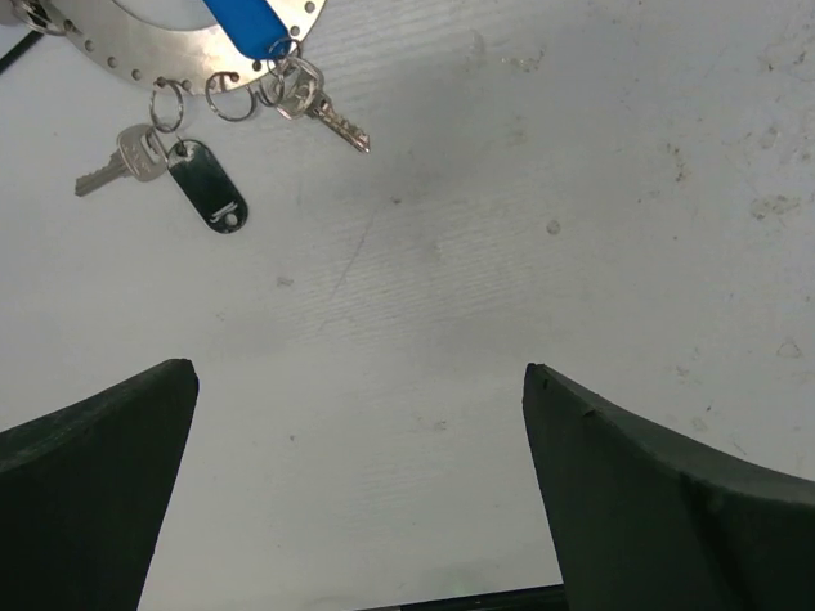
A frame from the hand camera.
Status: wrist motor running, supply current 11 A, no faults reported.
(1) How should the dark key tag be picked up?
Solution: Pinch it gently by its sides.
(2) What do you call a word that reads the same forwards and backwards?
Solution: It is called a palindrome.
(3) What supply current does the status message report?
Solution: 11 A
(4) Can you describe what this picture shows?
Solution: Keys and plastic tags hang on small rings from a perforated metal ring on a scuffed white surface, with two dark gripper fingers at the lower edges.
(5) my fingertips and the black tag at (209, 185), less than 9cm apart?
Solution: no
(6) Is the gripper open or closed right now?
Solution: It is open.
